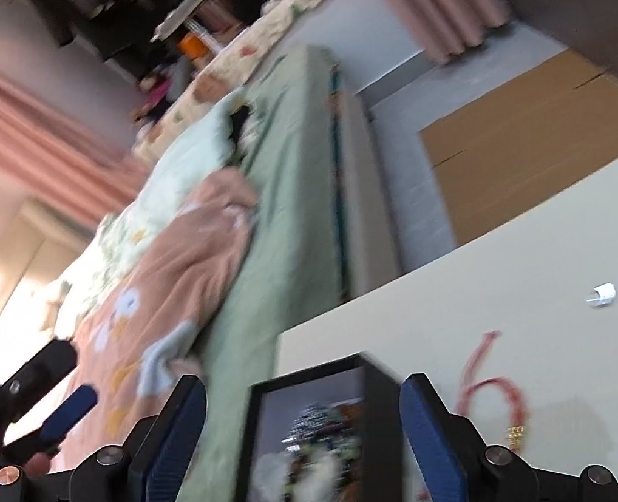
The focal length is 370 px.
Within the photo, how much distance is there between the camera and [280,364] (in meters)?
0.359

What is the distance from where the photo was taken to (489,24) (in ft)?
4.075

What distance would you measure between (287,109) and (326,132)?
0.408 ft

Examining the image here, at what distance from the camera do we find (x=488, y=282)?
252 mm

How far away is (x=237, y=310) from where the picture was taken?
48.9 cm

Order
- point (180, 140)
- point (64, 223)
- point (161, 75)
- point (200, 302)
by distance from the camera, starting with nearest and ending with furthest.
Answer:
point (200, 302)
point (180, 140)
point (64, 223)
point (161, 75)

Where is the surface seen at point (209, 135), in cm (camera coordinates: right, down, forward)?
(-24.1, -28.7, 86.5)

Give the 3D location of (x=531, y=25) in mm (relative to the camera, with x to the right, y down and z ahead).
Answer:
(903, -946, 1125)

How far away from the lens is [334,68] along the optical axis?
141.6cm

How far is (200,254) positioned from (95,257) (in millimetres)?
967

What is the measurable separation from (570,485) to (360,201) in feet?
2.563

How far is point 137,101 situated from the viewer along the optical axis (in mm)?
2271

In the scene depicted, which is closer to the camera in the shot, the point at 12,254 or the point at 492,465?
the point at 492,465

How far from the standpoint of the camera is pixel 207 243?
1.931ft

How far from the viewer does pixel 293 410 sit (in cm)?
26.1

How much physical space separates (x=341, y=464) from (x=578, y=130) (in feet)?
3.293

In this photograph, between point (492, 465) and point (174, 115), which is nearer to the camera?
point (492, 465)

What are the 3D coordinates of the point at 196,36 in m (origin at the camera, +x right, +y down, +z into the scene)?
(-0.537, -1.062, 1.559)

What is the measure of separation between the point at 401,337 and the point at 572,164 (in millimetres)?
787

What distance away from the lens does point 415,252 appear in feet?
3.178

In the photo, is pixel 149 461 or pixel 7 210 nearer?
pixel 149 461

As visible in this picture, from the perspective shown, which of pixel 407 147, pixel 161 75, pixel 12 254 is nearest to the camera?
pixel 407 147

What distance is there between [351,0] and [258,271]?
4.599 ft
